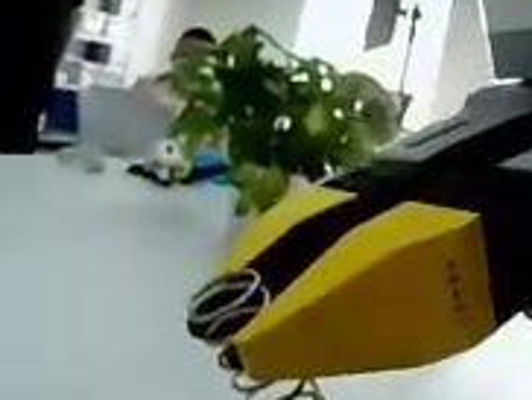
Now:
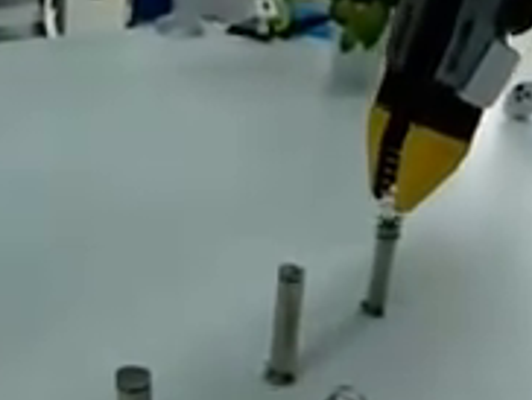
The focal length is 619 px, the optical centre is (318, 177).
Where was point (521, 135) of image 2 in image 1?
hidden
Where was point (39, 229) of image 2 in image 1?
out of view
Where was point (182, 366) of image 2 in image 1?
out of view
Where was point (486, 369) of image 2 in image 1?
out of view
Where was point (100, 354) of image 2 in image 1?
out of view
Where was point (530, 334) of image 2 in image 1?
out of view
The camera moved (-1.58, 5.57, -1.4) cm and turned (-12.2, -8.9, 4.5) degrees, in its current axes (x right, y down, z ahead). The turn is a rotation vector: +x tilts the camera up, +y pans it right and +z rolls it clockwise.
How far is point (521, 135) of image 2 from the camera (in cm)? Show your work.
Match in image 1: hidden, so can't triangulate
Depth by eye ≈ 78.1 cm
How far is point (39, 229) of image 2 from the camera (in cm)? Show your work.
Match in image 1: out of view, so can't triangulate
Depth by eye ≈ 39.6 cm
